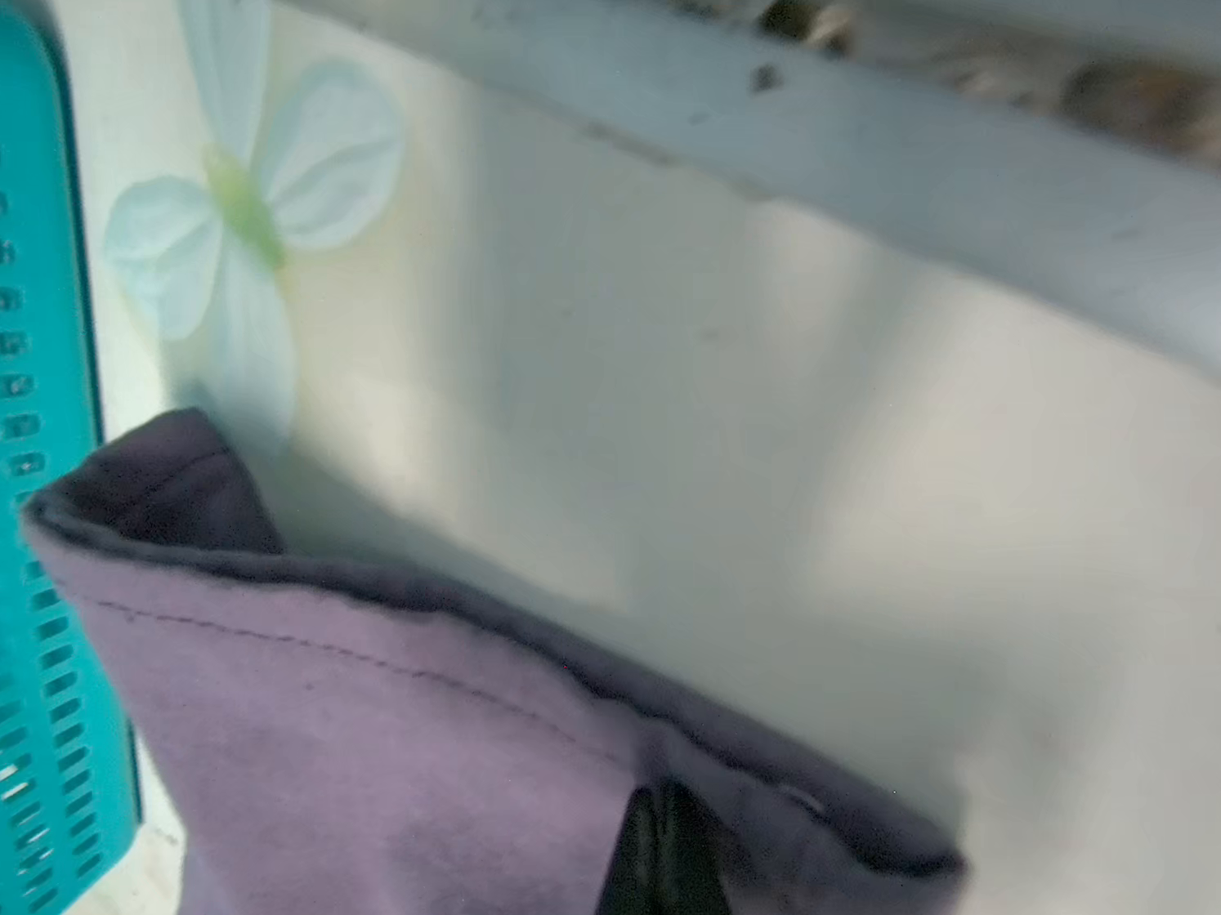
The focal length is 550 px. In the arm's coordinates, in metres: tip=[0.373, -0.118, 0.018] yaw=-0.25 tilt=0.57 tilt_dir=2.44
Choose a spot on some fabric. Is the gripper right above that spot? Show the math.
Fabric: at (404, 749)
Going straight down, the gripper lands at: (664, 782)
Offset right in the image: about -0.054 m
Offset up in the image: about -0.004 m
Image right, in the arm's axes = (cos(yaw), sin(yaw)) = (cos(-0.25), sin(-0.25)) = (0.969, -0.247)
Image up, in the arm's axes = (-sin(yaw), cos(yaw)) = (0.247, 0.969)
Move = offset right * image right + offset up * image up = -0.054 * (0.969, -0.247) + (-0.004) * (0.247, 0.969) = (-0.053, 0.009) m
Target = tip + move = (0.373, -0.118) + (-0.053, 0.009) = (0.320, -0.109) m
Distance to move = sqrt((-0.053)^2 + 0.009^2) = 0.054 m
Lined up (within 0.02 m)? 0.054 >= 0.02, so no
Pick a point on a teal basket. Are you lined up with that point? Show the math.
Teal basket: at (6, 807)
Going straight down, the gripper lands at: (664, 782)
Offset right in the image: about -0.212 m
Offset up in the image: about -0.059 m
Image right, in the arm's axes = (cos(yaw), sin(yaw)) = (cos(-0.25), sin(-0.25)) = (0.969, -0.247)
Image up, in the arm's axes = (-sin(yaw), cos(yaw)) = (0.247, 0.969)
Move = offset right * image right + offset up * image up = -0.212 * (0.969, -0.247) + (-0.059) * (0.247, 0.969) = (-0.220, -0.005) m
Target = tip + move = (0.373, -0.118) + (-0.220, -0.005) = (0.153, -0.123) m
Distance to move = sqrt((-0.220)^2 + (-0.005)^2) = 0.220 m
Lined up (within 0.02 m)? 0.220 >= 0.02, so no
